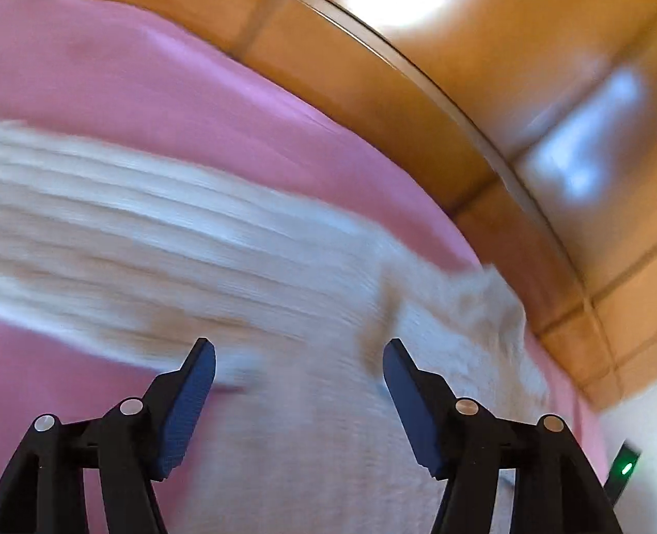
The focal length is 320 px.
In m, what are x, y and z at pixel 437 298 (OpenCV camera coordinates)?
(0.097, 0.028, 0.272)

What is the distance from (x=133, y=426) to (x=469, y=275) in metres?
0.308

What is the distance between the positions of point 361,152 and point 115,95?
267 millimetres

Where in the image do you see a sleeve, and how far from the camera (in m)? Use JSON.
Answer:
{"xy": [42, 220], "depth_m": 0.100}

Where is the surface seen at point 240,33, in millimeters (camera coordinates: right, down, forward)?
(-107, -305, 322)

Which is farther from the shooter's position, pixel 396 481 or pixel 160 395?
pixel 396 481

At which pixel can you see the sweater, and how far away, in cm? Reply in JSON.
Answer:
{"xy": [311, 437], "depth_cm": 13.6}

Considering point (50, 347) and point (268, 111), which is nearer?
point (50, 347)

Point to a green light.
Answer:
(625, 469)

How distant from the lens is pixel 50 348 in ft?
0.267

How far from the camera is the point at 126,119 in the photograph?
163 mm

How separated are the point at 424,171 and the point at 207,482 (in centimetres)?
42.9

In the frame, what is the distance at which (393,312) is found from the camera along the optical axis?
231 mm

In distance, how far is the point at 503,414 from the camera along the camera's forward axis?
257 millimetres

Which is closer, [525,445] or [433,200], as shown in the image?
[525,445]

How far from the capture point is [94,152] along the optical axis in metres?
0.136

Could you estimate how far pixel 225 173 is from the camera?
0.645 ft

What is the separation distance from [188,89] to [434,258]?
29.8 cm

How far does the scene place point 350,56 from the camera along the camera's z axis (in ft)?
1.098

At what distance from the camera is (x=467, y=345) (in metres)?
0.270
